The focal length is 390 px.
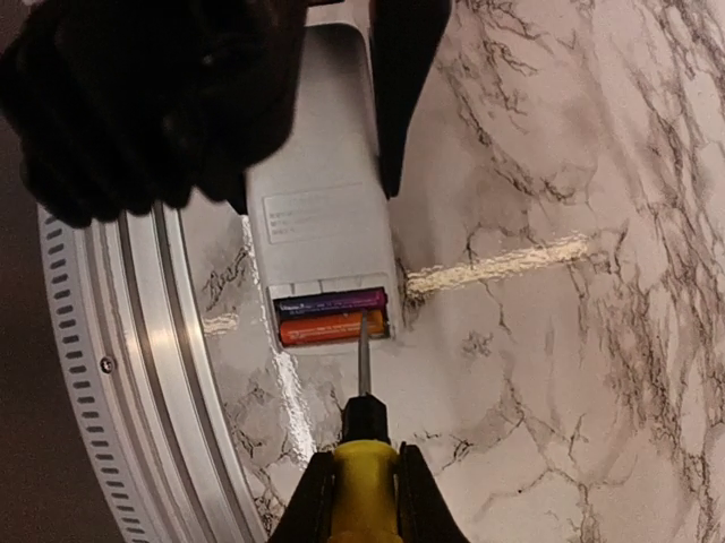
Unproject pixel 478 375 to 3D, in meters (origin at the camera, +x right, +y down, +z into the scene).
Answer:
(0.066, 0.057, 0.196)

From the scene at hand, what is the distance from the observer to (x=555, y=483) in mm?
191

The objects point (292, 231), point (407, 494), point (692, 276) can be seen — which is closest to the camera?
point (407, 494)

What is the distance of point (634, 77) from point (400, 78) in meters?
0.202

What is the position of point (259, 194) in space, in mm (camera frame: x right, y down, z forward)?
(-35, -28, 142)

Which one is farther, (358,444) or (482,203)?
(482,203)

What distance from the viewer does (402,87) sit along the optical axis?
105 millimetres

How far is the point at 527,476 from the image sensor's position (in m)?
0.193

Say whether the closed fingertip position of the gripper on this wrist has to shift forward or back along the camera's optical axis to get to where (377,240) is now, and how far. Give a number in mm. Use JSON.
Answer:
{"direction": "forward", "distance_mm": 51}

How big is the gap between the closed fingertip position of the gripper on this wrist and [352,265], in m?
0.075

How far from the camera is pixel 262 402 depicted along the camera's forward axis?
0.206 metres

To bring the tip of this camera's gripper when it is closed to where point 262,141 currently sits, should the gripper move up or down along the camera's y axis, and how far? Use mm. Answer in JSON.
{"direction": "up", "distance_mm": 64}

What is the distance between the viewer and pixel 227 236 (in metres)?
0.208

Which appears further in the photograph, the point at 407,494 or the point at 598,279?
the point at 598,279

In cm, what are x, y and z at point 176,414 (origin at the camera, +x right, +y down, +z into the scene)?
(-10.9, 8.9, 21.1)

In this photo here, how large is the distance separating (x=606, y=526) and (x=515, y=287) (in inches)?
7.34

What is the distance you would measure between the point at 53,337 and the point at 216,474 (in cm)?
15.2

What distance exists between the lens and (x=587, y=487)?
0.619ft

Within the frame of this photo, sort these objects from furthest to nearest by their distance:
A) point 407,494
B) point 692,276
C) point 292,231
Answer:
point 692,276 → point 292,231 → point 407,494

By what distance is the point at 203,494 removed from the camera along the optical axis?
0.209 meters

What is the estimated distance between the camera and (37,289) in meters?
0.221

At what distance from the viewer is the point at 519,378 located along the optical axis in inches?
7.64

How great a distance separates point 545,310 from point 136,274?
9.34 inches

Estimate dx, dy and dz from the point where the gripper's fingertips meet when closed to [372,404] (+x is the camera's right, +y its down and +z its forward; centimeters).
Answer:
(0.3, -1.3, 1.2)

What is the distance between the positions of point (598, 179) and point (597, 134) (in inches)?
1.11

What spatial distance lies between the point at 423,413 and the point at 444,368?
0.028m

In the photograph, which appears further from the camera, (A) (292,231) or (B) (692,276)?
(B) (692,276)
